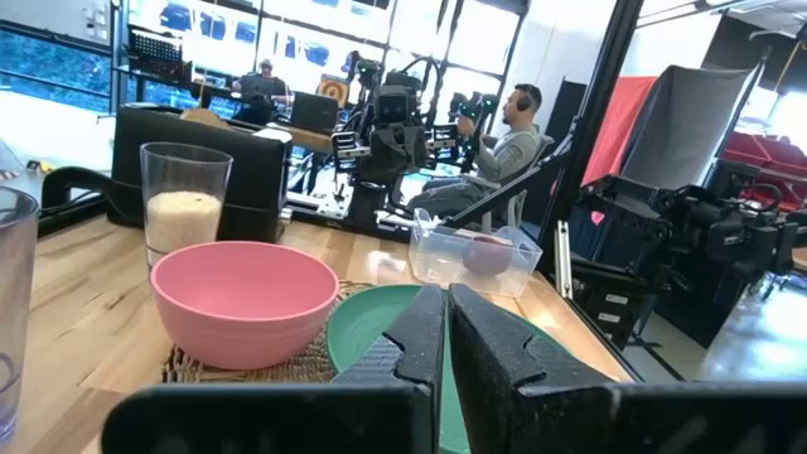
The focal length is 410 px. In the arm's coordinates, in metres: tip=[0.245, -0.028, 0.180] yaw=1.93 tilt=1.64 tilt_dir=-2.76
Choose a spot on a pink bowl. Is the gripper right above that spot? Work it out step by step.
Pink bowl: pixel (245, 291)
Where the gripper would land: below the picture
Offset right in the picture ≈ -0.139 m
Offset up in the picture ≈ 0.270 m
Picture right, in the arm's axes = (cos(yaw), sin(yaw)) = (cos(1.93), sin(1.93)) = (-0.352, 0.936)
Picture up, in the arm's axes = (-sin(yaw), cos(yaw)) = (-0.936, -0.352)
Move = offset right × picture right + offset up × picture up = -0.139 × (-0.352, 0.936) + 0.270 × (-0.936, -0.352) = (-0.204, -0.225) m
New position = tip + move = (0.245, -0.028) + (-0.204, -0.225) = (0.041, -0.253) m
Length of the move = √((-0.204)² + (-0.225)²) = 0.304 m
Lined up (within 0.02 m)? 0.304 ≥ 0.02, so no
